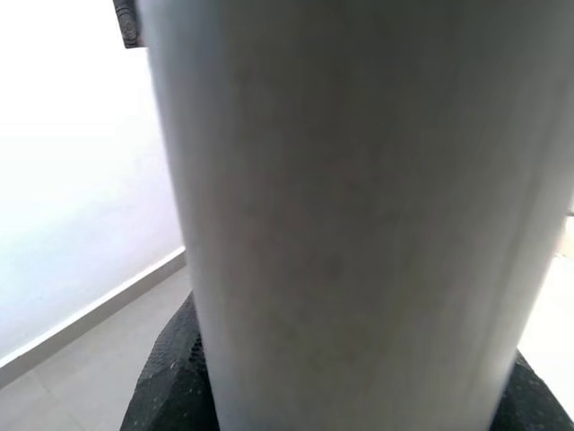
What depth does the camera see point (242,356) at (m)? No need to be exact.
0.06 meters
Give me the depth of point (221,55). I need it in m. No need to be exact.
0.04 meters
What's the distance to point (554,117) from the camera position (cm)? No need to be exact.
5 centimeters
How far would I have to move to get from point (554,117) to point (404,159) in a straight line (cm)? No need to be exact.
2 centimeters
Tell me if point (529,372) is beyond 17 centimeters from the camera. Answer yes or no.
No
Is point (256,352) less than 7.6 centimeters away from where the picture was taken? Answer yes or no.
Yes
